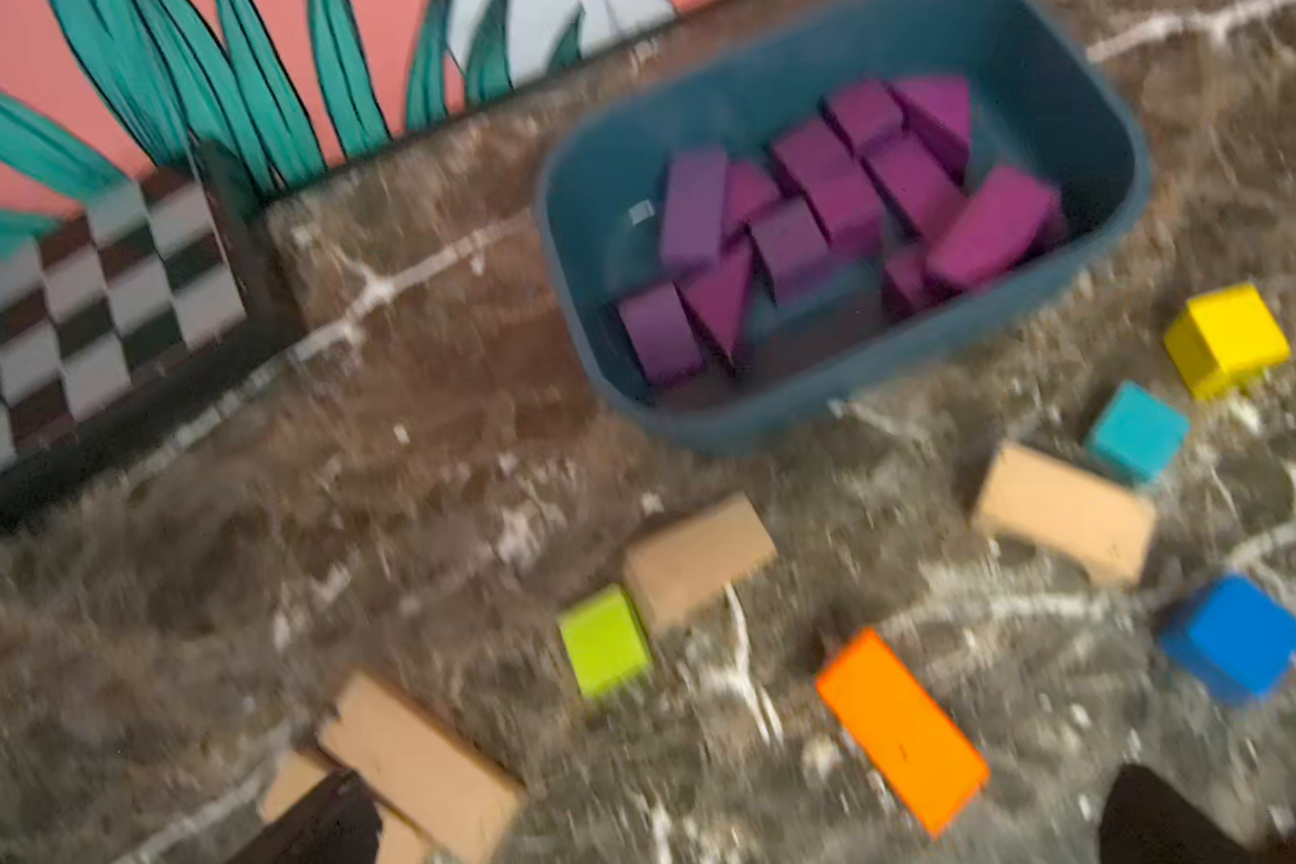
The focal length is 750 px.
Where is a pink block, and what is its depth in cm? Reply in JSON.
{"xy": [844, 198], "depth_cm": 35.0}
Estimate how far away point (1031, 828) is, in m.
0.273
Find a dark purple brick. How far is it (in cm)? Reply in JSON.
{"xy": [652, 314], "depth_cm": 34.7}
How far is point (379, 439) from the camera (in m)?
0.376
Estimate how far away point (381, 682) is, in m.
0.323
